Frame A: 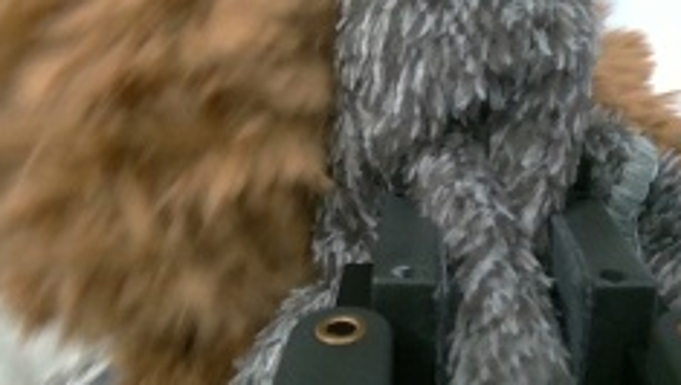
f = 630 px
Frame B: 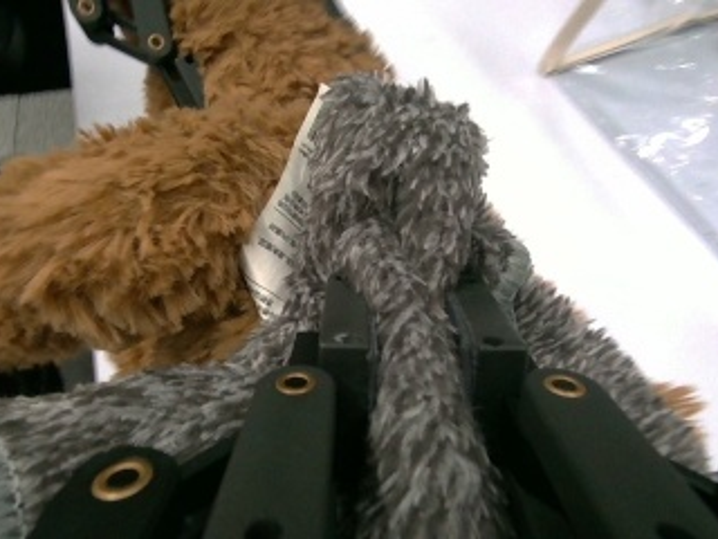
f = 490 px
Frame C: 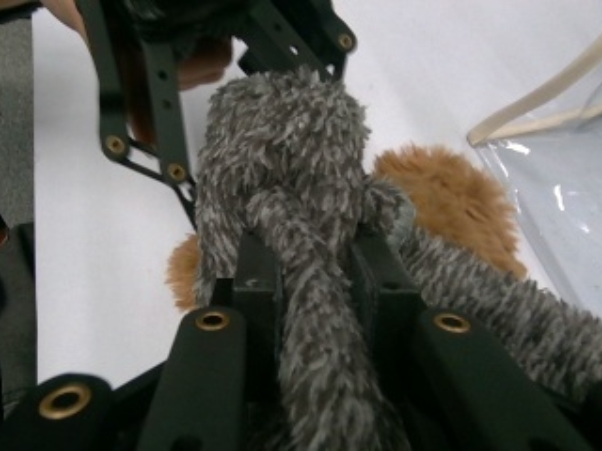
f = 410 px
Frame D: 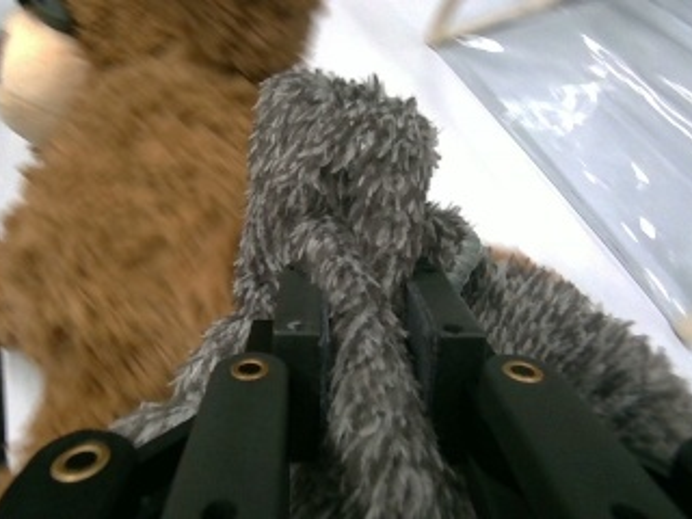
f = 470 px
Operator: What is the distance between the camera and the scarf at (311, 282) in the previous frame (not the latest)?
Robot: About 7.9 cm
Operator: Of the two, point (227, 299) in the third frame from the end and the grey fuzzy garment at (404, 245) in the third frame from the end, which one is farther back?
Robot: Point (227, 299) in the third frame from the end
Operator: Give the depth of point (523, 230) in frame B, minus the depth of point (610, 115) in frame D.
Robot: -4.3 cm
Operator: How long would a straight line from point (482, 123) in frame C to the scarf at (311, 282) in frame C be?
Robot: About 25.8 cm
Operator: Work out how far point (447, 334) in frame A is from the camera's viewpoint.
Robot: About 7.8 cm
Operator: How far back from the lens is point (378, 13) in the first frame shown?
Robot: About 10.0 cm
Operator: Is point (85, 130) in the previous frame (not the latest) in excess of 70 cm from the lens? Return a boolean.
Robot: False
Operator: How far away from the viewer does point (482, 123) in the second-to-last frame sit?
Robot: About 29.2 cm
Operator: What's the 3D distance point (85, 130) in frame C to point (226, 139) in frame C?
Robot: About 23.3 cm
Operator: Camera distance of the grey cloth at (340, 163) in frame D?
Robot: About 9.7 cm
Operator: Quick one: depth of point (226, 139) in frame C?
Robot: About 10.3 cm
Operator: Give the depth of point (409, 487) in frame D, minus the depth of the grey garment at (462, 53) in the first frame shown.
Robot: -2.9 cm
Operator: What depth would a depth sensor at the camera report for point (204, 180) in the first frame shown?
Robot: About 10.4 cm
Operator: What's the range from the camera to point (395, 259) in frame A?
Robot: About 8.0 cm
